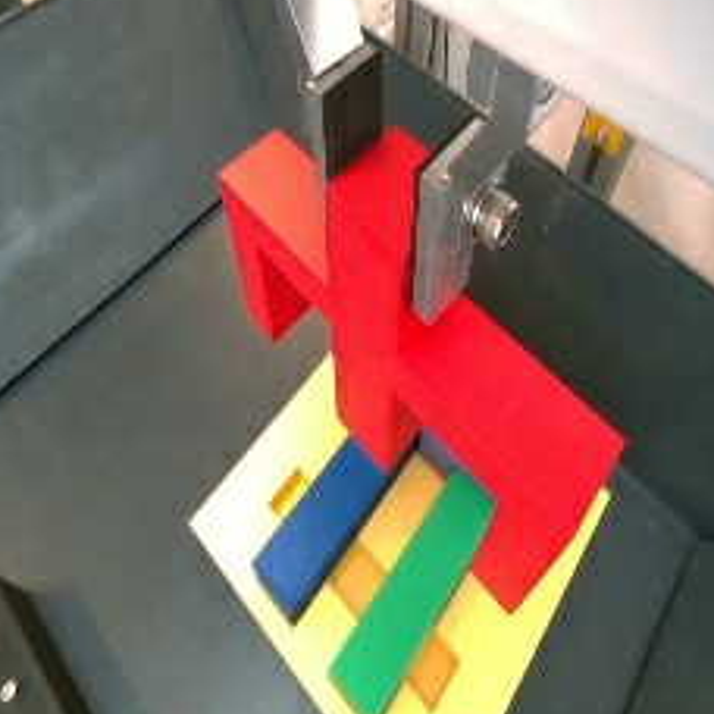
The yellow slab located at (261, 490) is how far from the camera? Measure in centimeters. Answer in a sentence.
Looking through the camera, the yellow slab located at (261, 490) is about 37.9 cm away.
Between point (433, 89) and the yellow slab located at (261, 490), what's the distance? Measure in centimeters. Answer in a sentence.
From point (433, 89) to the yellow slab located at (261, 490) it is 28.0 cm.
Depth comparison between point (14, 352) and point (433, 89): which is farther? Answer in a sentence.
Ranking point (14, 352) and point (433, 89) by depth, the farther comes out as point (14, 352).
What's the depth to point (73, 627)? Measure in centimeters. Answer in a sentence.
Point (73, 627) has a depth from the camera of 38.9 cm.
